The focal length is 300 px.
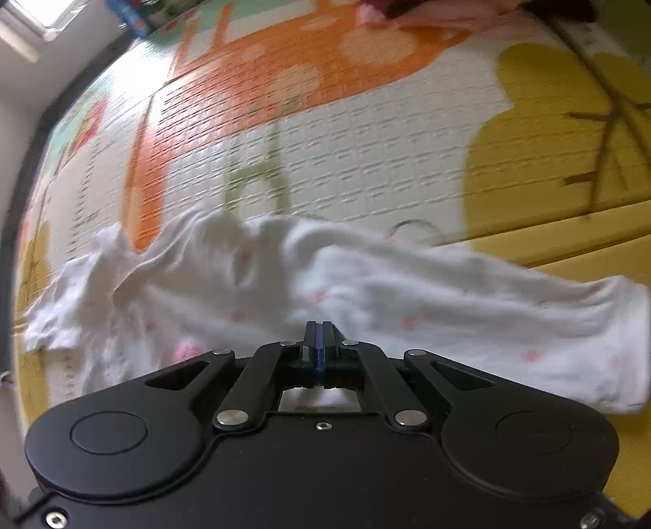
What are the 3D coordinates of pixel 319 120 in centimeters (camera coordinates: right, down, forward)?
(-0.7, -10.8, 21.1)

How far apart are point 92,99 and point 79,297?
0.520 meters

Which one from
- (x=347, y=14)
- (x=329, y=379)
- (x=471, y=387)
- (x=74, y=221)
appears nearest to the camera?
(x=471, y=387)

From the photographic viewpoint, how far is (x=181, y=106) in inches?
10.68

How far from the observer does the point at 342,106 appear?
0.208 meters

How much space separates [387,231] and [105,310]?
234 millimetres

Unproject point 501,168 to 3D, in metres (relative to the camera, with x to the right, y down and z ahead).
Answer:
(0.111, -0.062, 0.166)

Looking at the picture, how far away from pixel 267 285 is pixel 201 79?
0.267m

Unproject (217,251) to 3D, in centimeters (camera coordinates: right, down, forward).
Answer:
(-7.1, -0.8, 18.7)

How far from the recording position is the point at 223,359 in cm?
8.2

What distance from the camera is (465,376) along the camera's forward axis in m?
0.070

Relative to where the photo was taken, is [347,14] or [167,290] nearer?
[167,290]

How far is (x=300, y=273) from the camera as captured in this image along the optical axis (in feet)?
0.575

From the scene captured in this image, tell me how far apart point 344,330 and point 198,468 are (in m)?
0.123

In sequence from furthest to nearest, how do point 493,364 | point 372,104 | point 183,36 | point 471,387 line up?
point 183,36, point 372,104, point 493,364, point 471,387

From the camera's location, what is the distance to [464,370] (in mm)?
72

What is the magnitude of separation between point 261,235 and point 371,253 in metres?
0.069

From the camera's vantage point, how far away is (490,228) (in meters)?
0.161

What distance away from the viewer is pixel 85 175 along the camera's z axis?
31.6 cm

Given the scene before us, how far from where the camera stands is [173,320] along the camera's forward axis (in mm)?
186

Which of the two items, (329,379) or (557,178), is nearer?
(329,379)

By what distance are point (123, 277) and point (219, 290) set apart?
92mm

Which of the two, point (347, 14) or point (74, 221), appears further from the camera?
point (74, 221)
